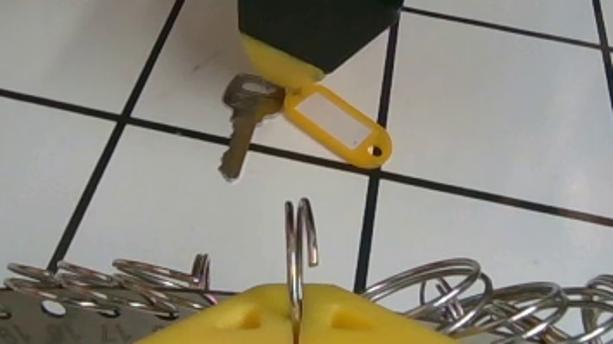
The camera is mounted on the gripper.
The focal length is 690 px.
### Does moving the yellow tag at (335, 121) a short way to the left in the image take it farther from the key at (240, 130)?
no

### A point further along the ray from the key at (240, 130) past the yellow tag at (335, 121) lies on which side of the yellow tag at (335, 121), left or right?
right

